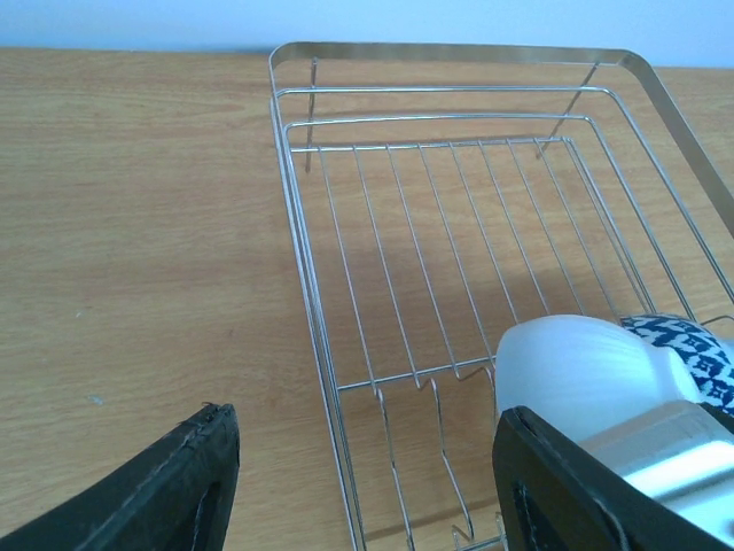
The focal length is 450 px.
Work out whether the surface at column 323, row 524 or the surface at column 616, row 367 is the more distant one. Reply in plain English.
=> The more distant is the surface at column 323, row 524.
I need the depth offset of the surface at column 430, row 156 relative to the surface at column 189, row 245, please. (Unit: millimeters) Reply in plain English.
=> 84 millimetres behind.
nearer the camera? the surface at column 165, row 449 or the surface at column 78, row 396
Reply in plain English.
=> Pretty sure it's the surface at column 165, row 449.
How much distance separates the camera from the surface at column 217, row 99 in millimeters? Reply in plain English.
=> Estimated at 395 millimetres.
